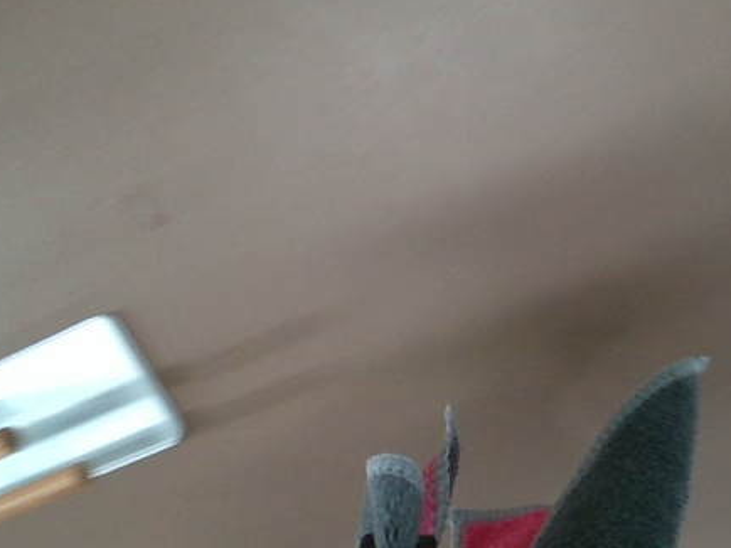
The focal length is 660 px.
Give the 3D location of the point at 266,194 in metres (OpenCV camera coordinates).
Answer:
(-0.061, -0.049, 0.429)

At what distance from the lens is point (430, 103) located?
15.58 inches

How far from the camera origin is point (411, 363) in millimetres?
436

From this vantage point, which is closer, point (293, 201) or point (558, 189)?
point (558, 189)

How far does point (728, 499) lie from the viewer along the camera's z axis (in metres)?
0.414

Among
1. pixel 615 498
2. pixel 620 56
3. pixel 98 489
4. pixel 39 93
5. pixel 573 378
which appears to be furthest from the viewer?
pixel 98 489

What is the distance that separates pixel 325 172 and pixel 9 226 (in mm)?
223

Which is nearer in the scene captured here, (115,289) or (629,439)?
(629,439)

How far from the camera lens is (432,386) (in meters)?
0.438

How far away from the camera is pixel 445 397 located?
438 mm

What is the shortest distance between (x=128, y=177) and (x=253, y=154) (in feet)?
0.281

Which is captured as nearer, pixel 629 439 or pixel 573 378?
pixel 629 439

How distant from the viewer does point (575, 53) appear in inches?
14.67

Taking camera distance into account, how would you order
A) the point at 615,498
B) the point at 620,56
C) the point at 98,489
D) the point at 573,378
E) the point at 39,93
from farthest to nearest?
the point at 98,489 → the point at 39,93 → the point at 573,378 → the point at 620,56 → the point at 615,498

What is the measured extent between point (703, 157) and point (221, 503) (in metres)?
0.409

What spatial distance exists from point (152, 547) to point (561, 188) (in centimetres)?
41.0

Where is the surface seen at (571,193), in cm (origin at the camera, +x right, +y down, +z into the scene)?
(12.6, -4.9, 39.0)

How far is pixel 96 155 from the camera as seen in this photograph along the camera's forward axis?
0.446 m

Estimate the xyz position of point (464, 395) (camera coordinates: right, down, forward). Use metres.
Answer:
(0.067, 0.082, 0.435)

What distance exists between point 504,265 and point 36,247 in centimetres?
31.6

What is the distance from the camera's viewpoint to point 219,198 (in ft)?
1.430

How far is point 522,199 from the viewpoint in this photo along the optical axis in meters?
0.397
